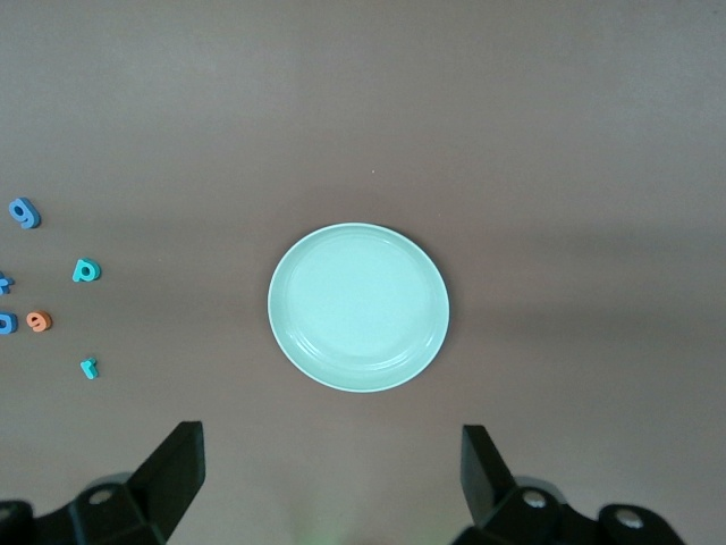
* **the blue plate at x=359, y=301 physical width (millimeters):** 198
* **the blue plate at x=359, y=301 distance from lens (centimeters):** 49.5
